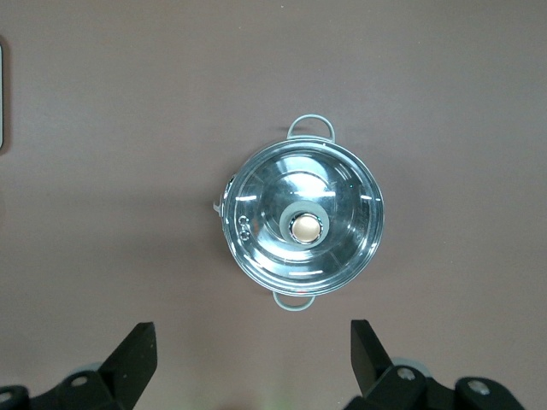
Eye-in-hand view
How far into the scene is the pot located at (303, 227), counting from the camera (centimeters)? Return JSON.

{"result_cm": 44.4}

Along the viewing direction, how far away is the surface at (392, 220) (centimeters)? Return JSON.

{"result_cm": 62.5}

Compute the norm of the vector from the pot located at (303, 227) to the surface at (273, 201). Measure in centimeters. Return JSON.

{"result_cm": 14.9}

